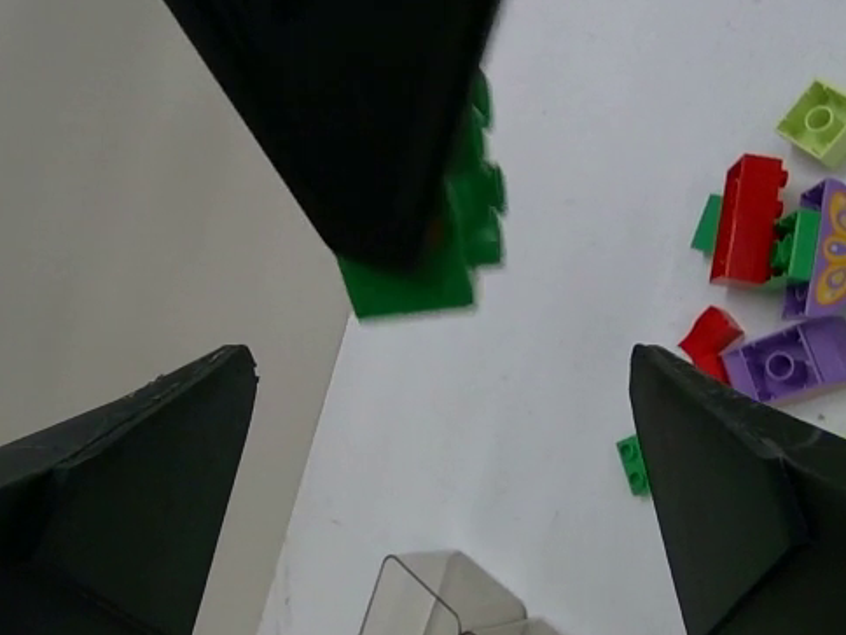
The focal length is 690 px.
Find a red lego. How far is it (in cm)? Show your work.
Pixel: (755, 179)
Endpoints: (739, 283), (761, 156)
Apparent span = sqrt((761 - 739)^2 + (283 - 156)^2) = 129 px
True span: about 6.4 cm
Depth = focal length * true span / apparent span = 690 * 6.4 / 129 = 34.2 cm
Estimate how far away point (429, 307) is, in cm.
10.4
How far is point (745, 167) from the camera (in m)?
0.336
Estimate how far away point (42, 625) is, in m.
0.077
